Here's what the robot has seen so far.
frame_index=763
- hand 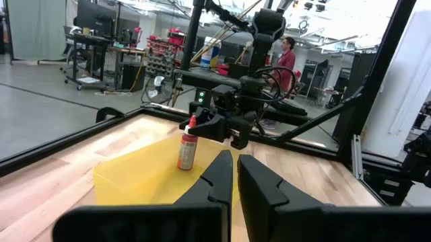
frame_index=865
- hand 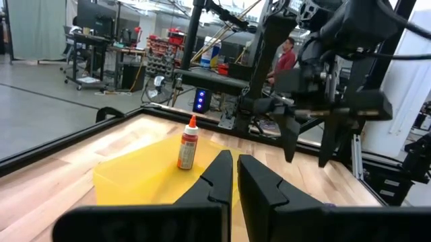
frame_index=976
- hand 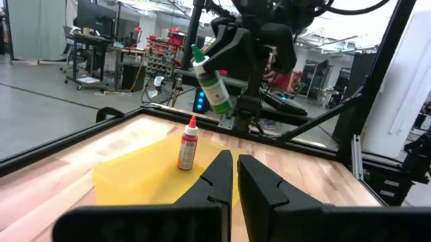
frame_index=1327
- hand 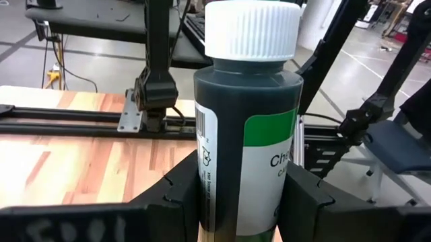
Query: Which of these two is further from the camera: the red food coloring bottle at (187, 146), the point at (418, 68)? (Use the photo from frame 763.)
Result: point at (418, 68)
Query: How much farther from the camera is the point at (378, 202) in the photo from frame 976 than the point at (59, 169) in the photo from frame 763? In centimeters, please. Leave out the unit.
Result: 17.0
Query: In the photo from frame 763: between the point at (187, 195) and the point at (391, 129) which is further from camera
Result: point at (391, 129)
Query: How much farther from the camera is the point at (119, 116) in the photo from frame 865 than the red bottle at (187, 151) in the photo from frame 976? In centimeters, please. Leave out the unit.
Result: 32.2
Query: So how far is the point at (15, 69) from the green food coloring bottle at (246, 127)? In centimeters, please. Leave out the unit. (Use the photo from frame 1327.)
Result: 278.9
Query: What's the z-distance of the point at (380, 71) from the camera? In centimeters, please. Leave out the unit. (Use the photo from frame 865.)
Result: 65.4
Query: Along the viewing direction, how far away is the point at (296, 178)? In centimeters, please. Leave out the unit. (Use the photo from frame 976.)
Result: 66.3
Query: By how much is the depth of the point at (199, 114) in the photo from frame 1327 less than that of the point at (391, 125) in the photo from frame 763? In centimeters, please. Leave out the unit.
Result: 332.0
